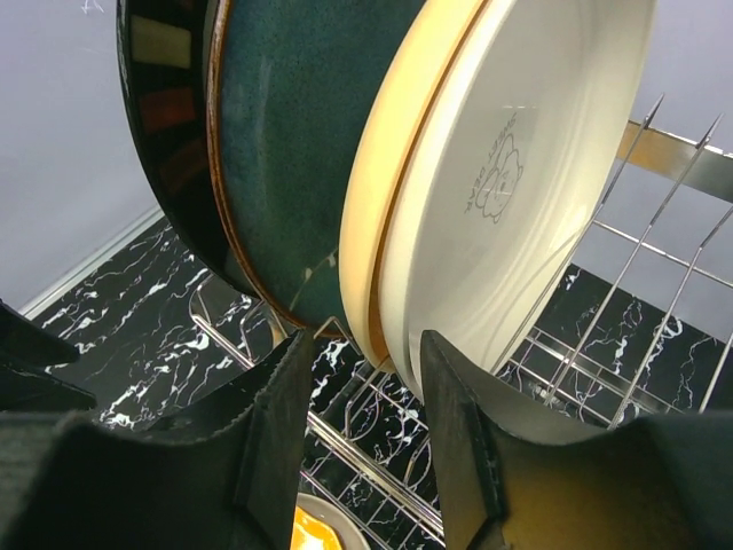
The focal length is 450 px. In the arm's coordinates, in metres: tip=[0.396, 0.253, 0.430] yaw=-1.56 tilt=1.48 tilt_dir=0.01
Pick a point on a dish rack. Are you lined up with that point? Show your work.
Dish rack: pixel (372, 400)
Where the gripper would land if lowered vertically: (365, 338)
Error right in the image ≈ -0.028 m
Error up in the image ≈ 0.126 m, ignoring height (the point only appears below the landing spot because of the viewpoint)
Image right, in the arm's axes = (cos(yaw), sin(yaw)) = (cos(-1.56), sin(-1.56)) = (0.011, -1.000)
Image up, in the arm's axes = (-sin(yaw), cos(yaw)) = (1.000, 0.011)
Move = error right · image right + error up · image up = -0.028 · (0.011, -1.000) + 0.126 · (1.000, 0.011) = (0.126, 0.029) m
Goal = tip + move = (0.396, 0.253) + (0.126, 0.029) = (0.522, 0.282) m
Distance to move = √(0.126² + 0.029²) = 0.129 m
Lined up (within 0.02 m)? 0.129 ≥ 0.02, so no
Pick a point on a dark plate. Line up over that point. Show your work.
Dark plate: pixel (164, 34)
Where the gripper would land if lowered vertically: (365, 338)
Error right in the image ≈ -0.057 m
Error up in the image ≈ 0.073 m
Image right, in the arm's axes = (cos(yaw), sin(yaw)) = (cos(-1.56), sin(-1.56)) = (0.011, -1.000)
Image up, in the arm's axes = (-sin(yaw), cos(yaw)) = (1.000, 0.011)
Move = error right · image right + error up · image up = -0.057 · (0.011, -1.000) + 0.073 · (1.000, 0.011) = (0.072, 0.058) m
Goal = tip + move = (0.396, 0.253) + (0.072, 0.058) = (0.468, 0.311) m
Distance to move = √(0.072² + 0.058²) = 0.092 m
Lined up to begin with (within 0.02 m)? 0.092 ≥ 0.02, so no
